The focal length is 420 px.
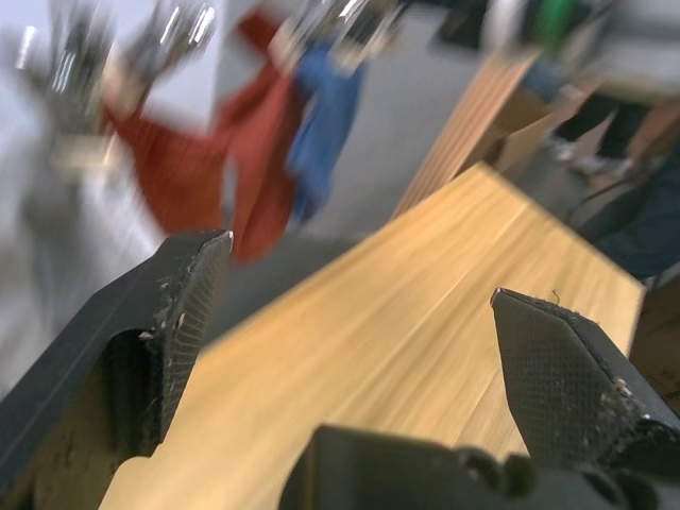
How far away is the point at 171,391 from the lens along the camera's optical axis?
2.76 inches

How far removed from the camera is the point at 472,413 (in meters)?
0.372

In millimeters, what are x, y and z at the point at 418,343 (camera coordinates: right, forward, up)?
(79, 420, -88)

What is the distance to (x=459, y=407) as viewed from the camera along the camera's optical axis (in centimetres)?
37.5

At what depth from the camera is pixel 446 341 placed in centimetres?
42.7

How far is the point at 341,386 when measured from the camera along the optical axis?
14.81 inches

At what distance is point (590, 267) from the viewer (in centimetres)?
51.9

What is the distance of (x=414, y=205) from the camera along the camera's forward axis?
620 millimetres

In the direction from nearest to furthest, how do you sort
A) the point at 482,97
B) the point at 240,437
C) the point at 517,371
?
the point at 517,371 < the point at 240,437 < the point at 482,97

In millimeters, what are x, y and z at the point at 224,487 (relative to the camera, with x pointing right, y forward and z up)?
(-84, 305, -170)

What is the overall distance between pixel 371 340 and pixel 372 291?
64mm

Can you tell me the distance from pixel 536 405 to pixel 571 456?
13 millimetres

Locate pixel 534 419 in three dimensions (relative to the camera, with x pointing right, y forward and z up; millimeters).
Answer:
(40, 85, -33)

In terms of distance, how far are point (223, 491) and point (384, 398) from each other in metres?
0.149

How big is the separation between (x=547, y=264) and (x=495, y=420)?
9.11 inches

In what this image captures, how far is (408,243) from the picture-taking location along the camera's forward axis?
1.700 ft

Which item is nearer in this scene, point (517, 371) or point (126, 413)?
point (126, 413)

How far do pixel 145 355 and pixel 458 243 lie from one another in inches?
19.49

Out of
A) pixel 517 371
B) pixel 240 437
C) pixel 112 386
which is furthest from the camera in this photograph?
pixel 240 437

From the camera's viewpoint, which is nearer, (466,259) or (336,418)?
(336,418)

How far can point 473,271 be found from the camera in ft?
1.627

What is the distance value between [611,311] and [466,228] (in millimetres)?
189
